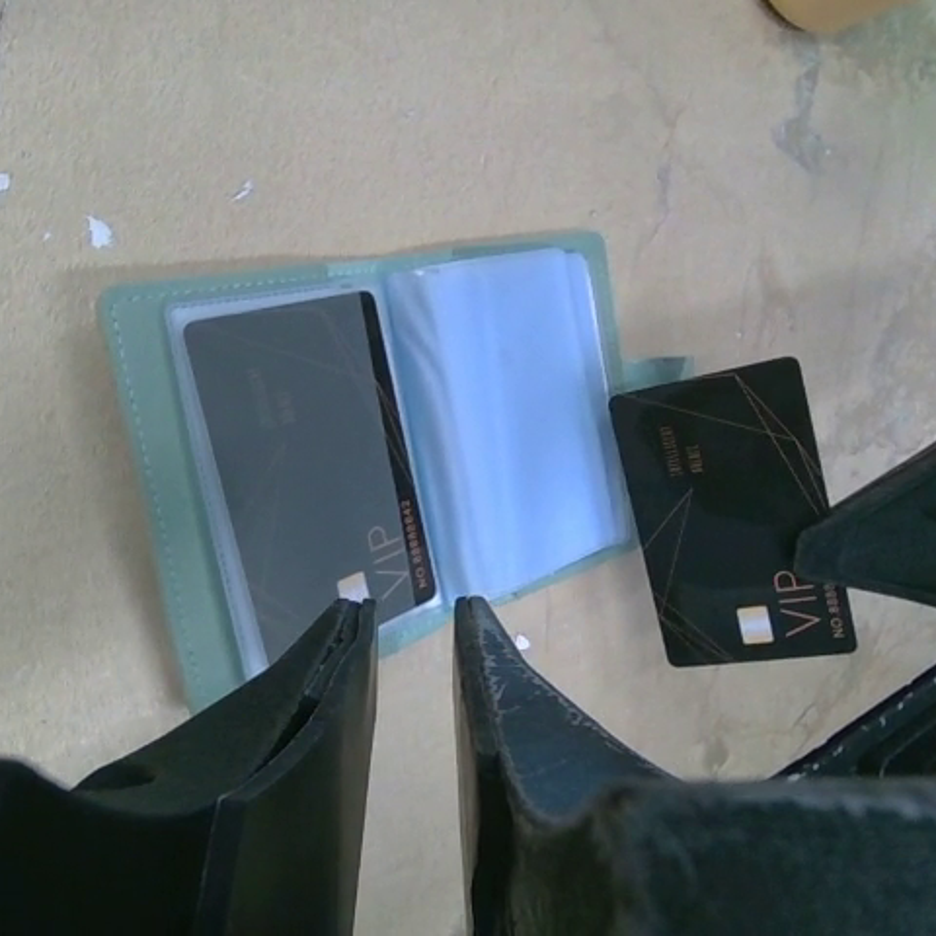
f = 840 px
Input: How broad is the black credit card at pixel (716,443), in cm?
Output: About 5.3 centimeters.
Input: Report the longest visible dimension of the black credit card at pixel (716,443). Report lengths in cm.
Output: About 8.2 centimeters.
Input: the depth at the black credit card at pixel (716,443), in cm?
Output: About 23.6 centimeters.
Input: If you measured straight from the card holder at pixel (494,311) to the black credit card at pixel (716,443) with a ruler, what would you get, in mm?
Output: About 73 millimeters.
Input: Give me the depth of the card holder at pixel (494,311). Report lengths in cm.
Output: About 23.6 centimeters.
